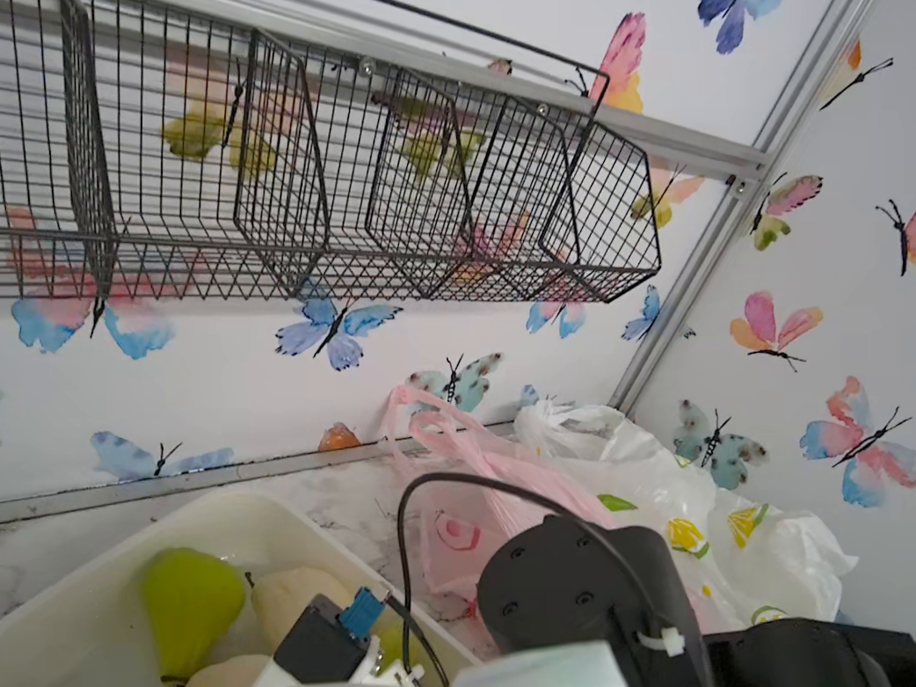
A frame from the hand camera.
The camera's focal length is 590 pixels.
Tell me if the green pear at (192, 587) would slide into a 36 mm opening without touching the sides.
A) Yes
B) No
B
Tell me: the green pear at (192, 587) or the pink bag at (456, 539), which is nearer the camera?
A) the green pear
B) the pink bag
A
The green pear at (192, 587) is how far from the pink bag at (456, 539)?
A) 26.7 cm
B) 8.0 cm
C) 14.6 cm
A
